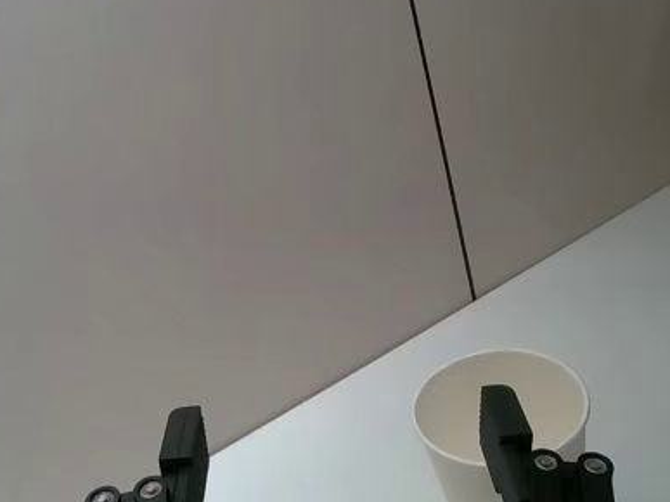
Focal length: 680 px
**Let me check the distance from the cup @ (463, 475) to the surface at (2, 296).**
29.3 centimetres.

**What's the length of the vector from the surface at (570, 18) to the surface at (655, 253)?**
22.7 centimetres.

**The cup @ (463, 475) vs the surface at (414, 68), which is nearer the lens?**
The cup @ (463, 475).

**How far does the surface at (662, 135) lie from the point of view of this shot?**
70.5 centimetres.

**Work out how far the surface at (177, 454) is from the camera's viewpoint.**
16.7 centimetres.

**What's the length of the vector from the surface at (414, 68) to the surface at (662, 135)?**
32.7 centimetres.

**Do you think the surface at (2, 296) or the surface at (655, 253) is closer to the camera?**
The surface at (2, 296).

